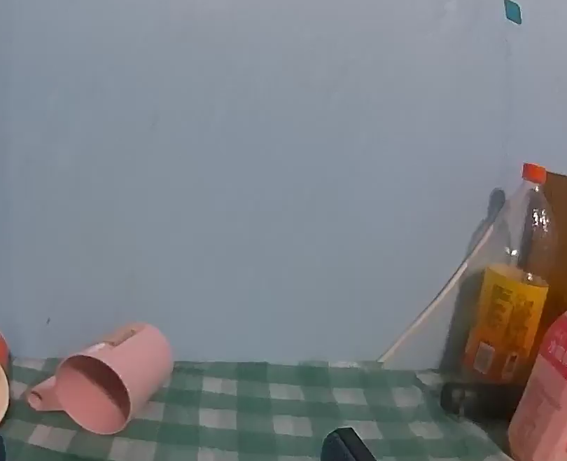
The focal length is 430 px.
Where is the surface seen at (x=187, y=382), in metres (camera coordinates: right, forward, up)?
(-0.094, 0.409, -0.153)

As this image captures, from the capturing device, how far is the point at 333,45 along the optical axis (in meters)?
0.417

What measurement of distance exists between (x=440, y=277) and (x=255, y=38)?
0.331 metres

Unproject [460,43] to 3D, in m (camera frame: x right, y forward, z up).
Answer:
(0.220, 0.449, 0.224)

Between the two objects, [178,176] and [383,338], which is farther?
[383,338]

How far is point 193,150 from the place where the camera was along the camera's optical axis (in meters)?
0.404

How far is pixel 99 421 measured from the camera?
1.016 ft

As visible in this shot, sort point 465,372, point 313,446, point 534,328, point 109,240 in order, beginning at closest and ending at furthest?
point 313,446 → point 109,240 → point 534,328 → point 465,372

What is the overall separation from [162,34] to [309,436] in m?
0.393

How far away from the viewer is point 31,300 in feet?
1.271

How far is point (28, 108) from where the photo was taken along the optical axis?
0.355 meters

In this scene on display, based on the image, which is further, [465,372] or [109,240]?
[465,372]

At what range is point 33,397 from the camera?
31.3 centimetres

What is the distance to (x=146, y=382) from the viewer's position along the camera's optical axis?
1.054 feet

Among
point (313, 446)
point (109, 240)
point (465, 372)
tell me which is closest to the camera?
point (313, 446)

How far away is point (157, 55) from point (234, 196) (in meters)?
0.157

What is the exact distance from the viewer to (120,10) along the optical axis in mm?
361

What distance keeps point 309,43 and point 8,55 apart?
29.4cm

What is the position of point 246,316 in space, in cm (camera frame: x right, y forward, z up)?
(-3.9, 44.9, -9.0)

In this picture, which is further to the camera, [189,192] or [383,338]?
[383,338]

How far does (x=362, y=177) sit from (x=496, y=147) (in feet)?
0.636

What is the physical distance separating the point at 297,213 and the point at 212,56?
175mm

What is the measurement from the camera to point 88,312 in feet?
1.331
